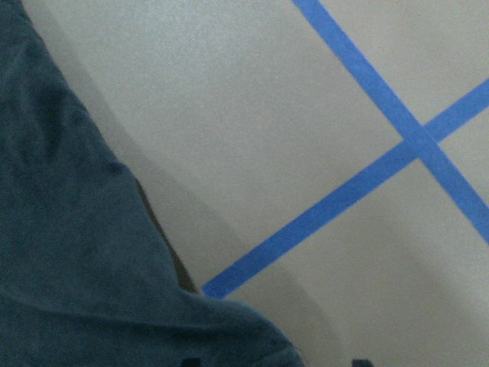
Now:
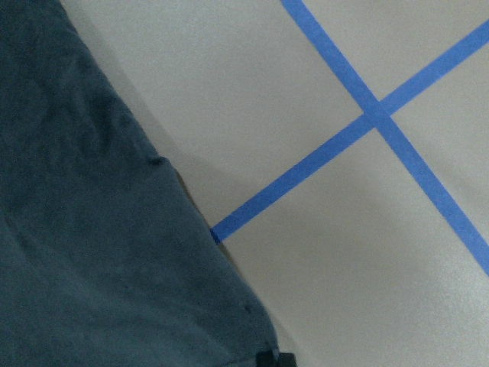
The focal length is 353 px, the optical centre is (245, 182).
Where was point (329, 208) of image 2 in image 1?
[361, 260]
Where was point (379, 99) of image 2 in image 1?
[422, 124]
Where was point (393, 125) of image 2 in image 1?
[441, 154]
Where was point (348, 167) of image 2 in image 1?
[384, 207]
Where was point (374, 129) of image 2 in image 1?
[418, 160]
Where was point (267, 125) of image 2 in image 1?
[281, 153]
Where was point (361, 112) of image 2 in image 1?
[401, 139]
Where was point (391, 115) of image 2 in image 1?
[438, 143]
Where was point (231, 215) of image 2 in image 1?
[234, 266]
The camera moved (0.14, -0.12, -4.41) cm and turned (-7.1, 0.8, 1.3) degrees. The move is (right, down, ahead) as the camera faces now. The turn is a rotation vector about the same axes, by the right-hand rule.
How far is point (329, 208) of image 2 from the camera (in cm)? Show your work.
Match in image 1: (361, 260)
Lens distortion: small
With the camera's turn undone = (361, 260) rotated by (7.1, -0.8, -1.3) degrees = (355, 212)
Shift in x = 355 - 329 = 26 px
Pixels from centre = 355 - 245 = 110 px
Depth = (focal length × move right - pixels from centre × move ahead) / shift = (353 × 0.14 - 110 × (-4.41)) / 26 = (49.42 - (-485.1)) / 26 = 534.52 / 26 = 20.6 cm
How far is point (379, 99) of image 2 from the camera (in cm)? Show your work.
Match in image 1: (422, 124)
Lens distortion: small
With the camera's turn undone = (422, 124) rotated by (7.1, -0.8, -1.3) degrees = (419, 74)
Shift in x = 419 - 379 = 40 px
Pixels from centre = 419 - 245 = 174 px
Depth = (focal length × move right - pixels from centre × move ahead) / shift = (353 × 0.14 - 174 × (-4.41)) / 40 = (49.42 - (-767.34)) / 40 = 816.76 / 40 = 20.4 cm
